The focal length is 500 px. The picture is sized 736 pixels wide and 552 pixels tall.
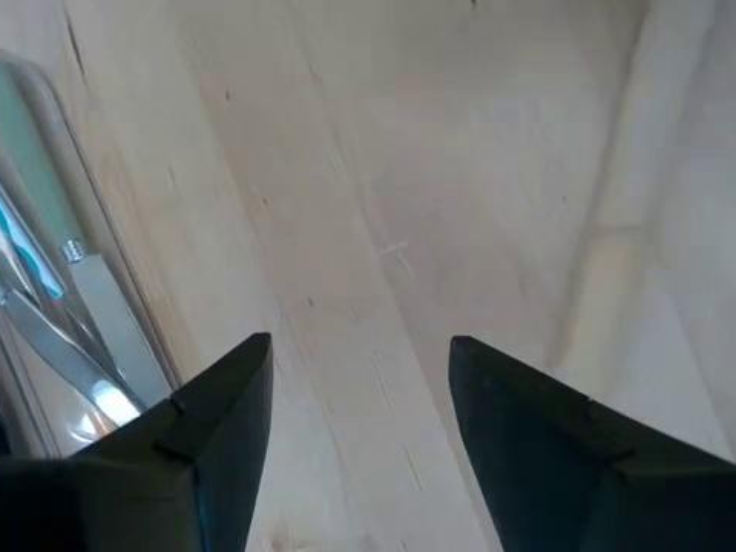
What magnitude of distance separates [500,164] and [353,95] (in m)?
0.063

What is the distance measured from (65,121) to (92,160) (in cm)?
2.4

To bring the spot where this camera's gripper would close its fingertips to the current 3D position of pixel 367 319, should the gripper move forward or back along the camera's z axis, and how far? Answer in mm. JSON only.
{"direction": "forward", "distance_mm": 99}

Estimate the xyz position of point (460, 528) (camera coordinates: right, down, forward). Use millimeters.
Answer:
(38, 105, 212)

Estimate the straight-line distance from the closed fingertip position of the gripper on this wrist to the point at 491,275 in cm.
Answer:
10.2

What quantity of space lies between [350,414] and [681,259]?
0.452 feet

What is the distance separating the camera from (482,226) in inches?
7.73

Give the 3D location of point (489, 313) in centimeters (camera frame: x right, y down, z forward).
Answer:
(4.7, 1.5, 20.0)

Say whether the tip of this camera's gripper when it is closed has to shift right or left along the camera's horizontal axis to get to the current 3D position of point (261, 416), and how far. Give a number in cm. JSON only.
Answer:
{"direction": "left", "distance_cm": 1.9}

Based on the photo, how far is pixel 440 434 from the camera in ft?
0.684

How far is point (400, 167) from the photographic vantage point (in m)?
0.199

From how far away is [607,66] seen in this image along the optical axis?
18.3 cm

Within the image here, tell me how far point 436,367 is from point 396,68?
4.70 inches

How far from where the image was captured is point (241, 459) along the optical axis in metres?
0.077

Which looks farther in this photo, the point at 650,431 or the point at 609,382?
the point at 609,382

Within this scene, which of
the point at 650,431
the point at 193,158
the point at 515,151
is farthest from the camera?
the point at 193,158

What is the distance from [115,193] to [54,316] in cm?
6.9

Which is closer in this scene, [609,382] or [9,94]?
[609,382]

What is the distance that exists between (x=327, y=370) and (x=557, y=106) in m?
0.136

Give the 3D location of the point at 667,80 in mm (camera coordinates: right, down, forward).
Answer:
(102, -67, 180)

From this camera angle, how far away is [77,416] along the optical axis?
0.239 m

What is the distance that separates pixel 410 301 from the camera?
20.5 centimetres

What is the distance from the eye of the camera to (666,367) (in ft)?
0.627

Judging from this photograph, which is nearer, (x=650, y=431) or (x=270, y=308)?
(x=650, y=431)

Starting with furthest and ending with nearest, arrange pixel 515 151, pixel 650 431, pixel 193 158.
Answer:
pixel 193 158 > pixel 515 151 > pixel 650 431

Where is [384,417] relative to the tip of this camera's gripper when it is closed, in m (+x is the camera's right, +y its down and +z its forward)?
(0.006, 0.041, 0.102)

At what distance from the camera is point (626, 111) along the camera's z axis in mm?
183
